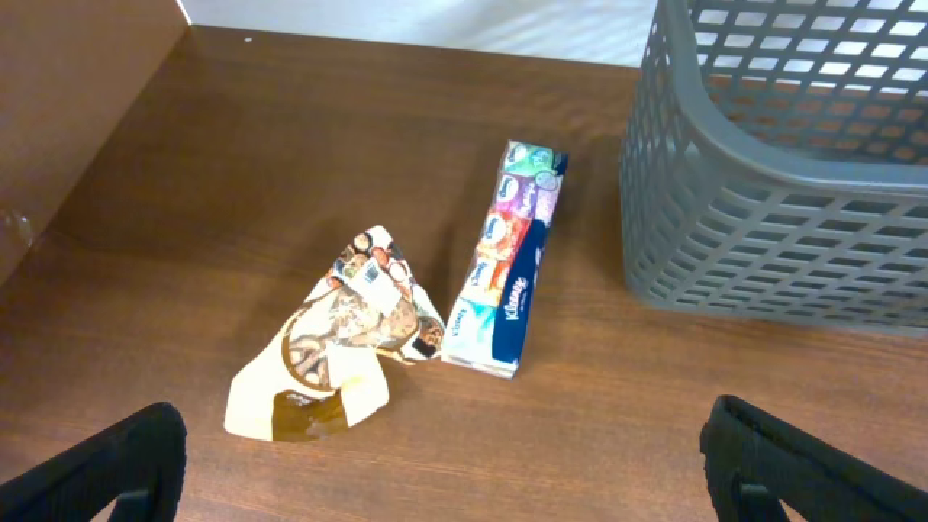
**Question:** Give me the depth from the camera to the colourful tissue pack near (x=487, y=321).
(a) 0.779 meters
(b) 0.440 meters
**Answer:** b

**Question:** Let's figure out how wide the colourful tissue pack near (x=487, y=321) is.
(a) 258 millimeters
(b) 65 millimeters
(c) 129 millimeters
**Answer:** b

